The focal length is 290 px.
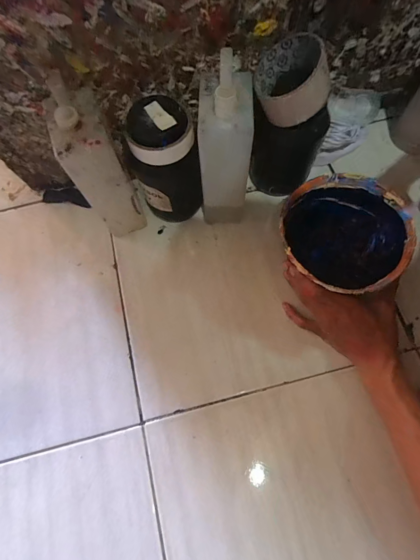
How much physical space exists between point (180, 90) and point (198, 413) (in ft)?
1.421

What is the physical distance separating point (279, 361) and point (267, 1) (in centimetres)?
42.8

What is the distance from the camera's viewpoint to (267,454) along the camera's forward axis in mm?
388

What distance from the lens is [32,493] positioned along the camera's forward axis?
38.5 centimetres

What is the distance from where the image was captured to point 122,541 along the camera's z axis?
36.4 centimetres

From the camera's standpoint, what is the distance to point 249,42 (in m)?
0.347

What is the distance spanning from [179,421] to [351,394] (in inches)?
9.42

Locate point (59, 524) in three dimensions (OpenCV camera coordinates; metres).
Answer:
(-0.192, 0.310, 0.374)

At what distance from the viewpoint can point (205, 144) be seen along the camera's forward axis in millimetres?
343

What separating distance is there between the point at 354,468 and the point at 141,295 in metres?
0.372

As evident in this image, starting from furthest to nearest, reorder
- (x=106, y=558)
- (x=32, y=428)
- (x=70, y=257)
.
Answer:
1. (x=70, y=257)
2. (x=32, y=428)
3. (x=106, y=558)

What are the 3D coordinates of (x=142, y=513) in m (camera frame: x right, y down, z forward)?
(-0.086, 0.298, 0.374)

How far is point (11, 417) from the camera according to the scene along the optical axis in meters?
0.409

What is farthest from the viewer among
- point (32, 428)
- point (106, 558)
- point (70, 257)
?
point (70, 257)

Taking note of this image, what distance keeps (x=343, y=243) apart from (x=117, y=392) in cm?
38.9

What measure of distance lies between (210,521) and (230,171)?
1.461ft

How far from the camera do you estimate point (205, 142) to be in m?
0.341

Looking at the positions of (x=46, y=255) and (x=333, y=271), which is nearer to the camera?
(x=333, y=271)

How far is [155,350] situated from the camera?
43.4cm

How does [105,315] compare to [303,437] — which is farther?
[105,315]

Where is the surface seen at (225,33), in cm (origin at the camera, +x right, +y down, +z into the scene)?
(1.7, -27.8, 33.2)

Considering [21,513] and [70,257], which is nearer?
[21,513]

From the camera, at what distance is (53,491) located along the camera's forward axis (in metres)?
0.386
